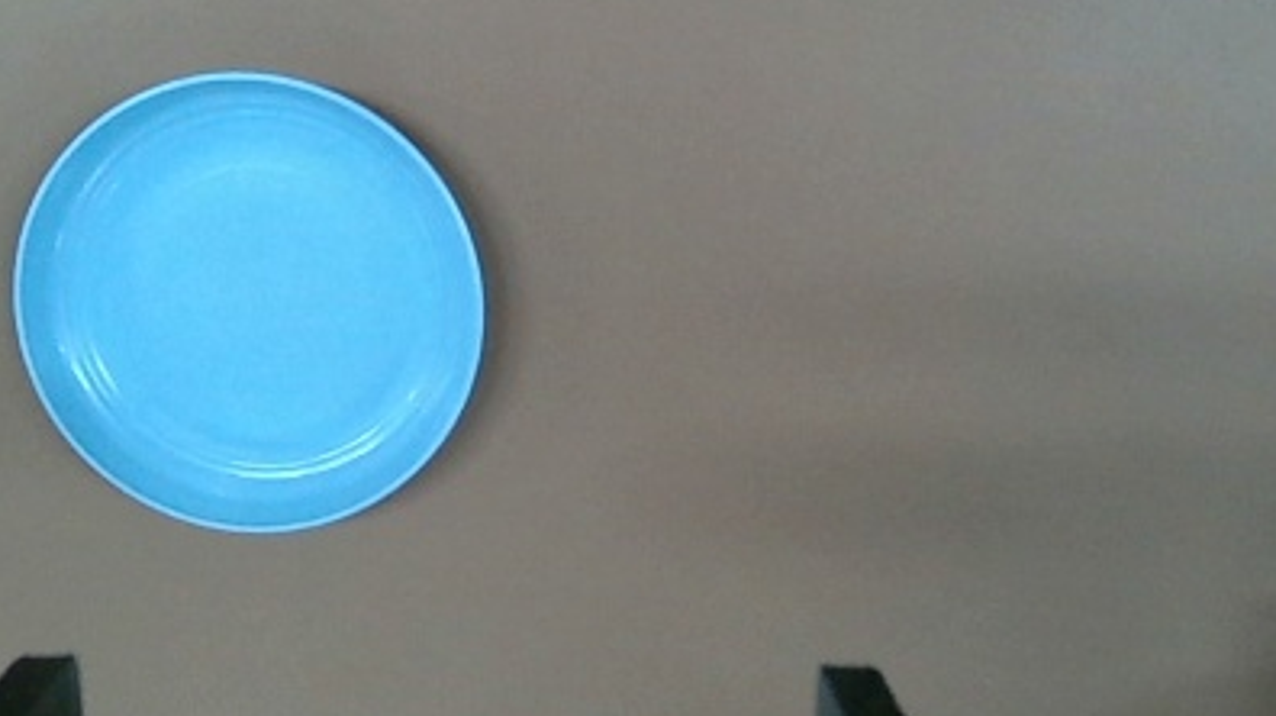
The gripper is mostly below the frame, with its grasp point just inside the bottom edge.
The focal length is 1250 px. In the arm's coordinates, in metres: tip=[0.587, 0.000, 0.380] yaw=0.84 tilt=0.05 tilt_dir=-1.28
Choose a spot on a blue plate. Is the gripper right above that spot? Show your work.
Blue plate: pixel (246, 275)
Going straight down, the gripper lands at: (530, 242)
Offset right in the image ~ -0.123 m
Offset up in the image ~ -0.014 m
Image right, in the arm's axes = (cos(yaw), sin(yaw)) = (cos(0.84), sin(0.84)) = (0.667, 0.745)
Image up, in the arm's axes = (-sin(yaw), cos(yaw)) = (-0.745, 0.667)
Move = offset right * image right + offset up * image up = -0.123 * (0.667, 0.745) + (-0.014) * (-0.745, 0.667) = (-0.072, -0.101) m
Target = tip + move = (0.587, 0.000) + (-0.072, -0.101) = (0.515, -0.101) m
Length of the move = sqrt((-0.072)**2 + (-0.101)**2) = 0.124 m
Lined up (within 0.02 m)? 0.124 >= 0.02, so no
